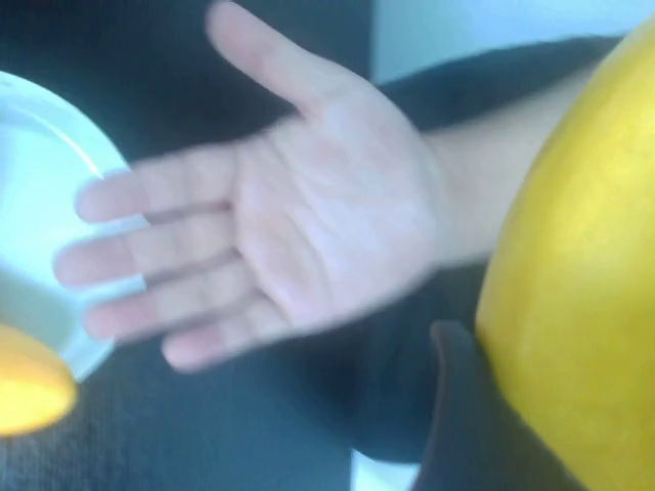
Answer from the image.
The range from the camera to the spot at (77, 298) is 0.360 m.
